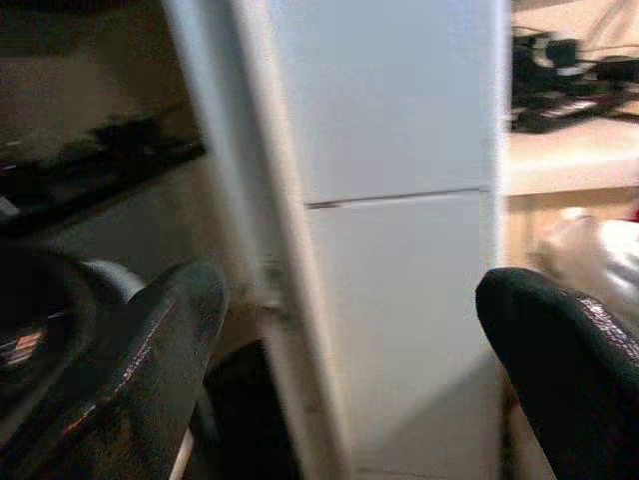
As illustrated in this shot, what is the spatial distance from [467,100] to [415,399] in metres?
0.241

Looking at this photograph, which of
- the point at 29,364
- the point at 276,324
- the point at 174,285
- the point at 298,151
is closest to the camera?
the point at 174,285

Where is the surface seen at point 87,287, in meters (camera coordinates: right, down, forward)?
(-0.130, 0.024, 0.220)

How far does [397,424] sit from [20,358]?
28.9cm

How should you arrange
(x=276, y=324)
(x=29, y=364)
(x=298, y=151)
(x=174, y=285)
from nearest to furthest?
(x=174, y=285) → (x=29, y=364) → (x=298, y=151) → (x=276, y=324)

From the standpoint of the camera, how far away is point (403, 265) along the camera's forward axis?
11.32 inches

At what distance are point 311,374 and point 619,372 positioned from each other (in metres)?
0.304

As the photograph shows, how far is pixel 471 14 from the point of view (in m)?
0.214

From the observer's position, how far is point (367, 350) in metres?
0.327

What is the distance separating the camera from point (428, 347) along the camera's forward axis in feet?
1.030

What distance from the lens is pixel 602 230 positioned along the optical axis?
24.7 cm

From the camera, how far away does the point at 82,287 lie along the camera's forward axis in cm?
21.9

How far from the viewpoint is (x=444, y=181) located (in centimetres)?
25.6

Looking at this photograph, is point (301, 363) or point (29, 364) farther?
point (301, 363)

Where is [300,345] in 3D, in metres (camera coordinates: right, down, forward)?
(-0.019, 0.083, 0.327)

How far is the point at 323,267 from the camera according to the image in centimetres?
30.0

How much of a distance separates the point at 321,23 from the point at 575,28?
31.68 inches

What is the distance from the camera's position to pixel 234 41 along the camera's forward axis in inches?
9.25

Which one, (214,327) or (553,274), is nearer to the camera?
(214,327)

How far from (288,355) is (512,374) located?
0.262 metres

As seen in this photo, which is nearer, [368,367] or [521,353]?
[521,353]

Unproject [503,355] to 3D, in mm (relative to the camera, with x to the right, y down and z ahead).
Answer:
(41, 26, 91)
